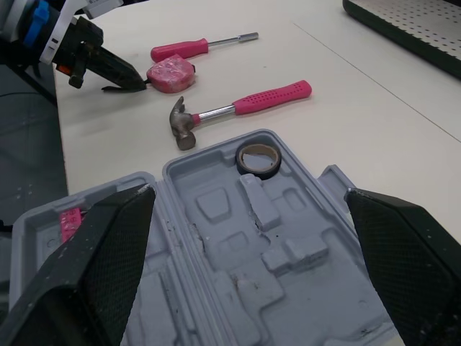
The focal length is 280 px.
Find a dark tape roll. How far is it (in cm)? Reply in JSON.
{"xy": [268, 172], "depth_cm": 25.9}
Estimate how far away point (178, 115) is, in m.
0.315
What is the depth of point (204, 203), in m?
0.250
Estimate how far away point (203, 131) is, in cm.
31.8
